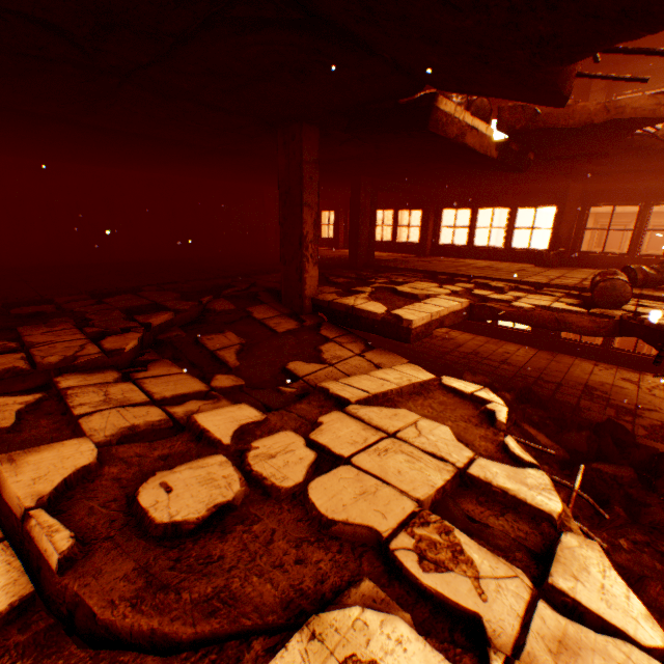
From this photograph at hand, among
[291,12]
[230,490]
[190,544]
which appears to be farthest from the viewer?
[291,12]

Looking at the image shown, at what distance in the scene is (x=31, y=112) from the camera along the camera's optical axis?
4906 millimetres

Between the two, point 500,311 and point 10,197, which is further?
point 10,197

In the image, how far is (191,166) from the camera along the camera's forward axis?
8992 mm

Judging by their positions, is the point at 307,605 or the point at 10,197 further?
the point at 10,197

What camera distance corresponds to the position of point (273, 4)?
7.63ft

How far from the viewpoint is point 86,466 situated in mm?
1782

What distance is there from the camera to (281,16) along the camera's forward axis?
244 cm

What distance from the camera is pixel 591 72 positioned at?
9.80 meters

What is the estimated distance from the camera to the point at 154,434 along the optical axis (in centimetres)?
240

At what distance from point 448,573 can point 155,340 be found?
429 centimetres

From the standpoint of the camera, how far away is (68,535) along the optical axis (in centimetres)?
135

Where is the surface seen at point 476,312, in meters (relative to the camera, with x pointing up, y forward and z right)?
(0.35, 6.10, 2.66)

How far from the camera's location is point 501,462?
100 inches

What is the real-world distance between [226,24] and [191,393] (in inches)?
123

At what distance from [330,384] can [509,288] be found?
615cm

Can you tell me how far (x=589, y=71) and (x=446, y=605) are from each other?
555 inches

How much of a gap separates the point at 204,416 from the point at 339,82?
3.78 m

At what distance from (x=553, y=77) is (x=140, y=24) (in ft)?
10.1

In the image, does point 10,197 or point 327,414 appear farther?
point 10,197

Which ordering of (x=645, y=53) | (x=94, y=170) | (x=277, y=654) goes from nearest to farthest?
(x=277, y=654) < (x=645, y=53) < (x=94, y=170)

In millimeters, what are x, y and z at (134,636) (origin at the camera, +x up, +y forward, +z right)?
(-1046, 1141, -679)

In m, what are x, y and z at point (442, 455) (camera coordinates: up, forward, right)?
(-0.88, 2.35, 0.78)
